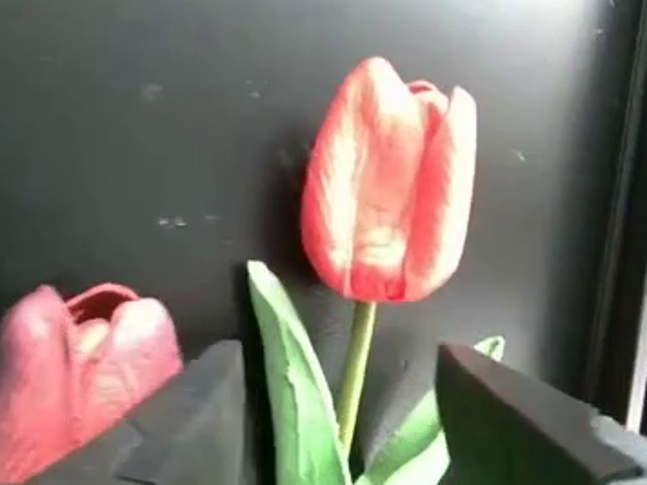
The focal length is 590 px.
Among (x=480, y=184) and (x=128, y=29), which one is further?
(x=480, y=184)

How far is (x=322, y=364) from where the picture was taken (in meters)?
0.14

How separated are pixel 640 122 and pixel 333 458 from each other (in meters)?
0.15

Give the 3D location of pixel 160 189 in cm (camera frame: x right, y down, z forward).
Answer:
(-3.3, -1.1, 11.7)

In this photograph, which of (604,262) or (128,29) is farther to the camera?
(604,262)

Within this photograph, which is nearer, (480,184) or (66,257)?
(66,257)

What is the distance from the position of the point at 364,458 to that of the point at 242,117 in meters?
0.08

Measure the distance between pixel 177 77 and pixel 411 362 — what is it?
8.7cm

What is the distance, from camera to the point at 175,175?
0.12m

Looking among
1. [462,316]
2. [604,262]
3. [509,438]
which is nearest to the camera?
[509,438]

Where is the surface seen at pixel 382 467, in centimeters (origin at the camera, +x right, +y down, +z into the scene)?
(1.3, 5.2, 13.4)

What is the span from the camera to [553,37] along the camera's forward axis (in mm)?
181

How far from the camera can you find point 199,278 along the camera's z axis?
12.1cm

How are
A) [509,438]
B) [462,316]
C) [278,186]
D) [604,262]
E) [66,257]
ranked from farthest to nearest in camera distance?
[604,262], [462,316], [278,186], [66,257], [509,438]

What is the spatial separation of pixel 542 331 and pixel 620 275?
0.108 feet

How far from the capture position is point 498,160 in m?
0.17

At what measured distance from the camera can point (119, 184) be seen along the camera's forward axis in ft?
0.37

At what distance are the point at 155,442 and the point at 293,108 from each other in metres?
0.09

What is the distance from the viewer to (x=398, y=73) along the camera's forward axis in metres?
0.15

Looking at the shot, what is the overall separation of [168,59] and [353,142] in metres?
0.04

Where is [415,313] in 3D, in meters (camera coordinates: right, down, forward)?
(0.023, 0.018, 0.150)

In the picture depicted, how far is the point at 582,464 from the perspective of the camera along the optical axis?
6.4cm

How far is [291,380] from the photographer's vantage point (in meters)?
0.12
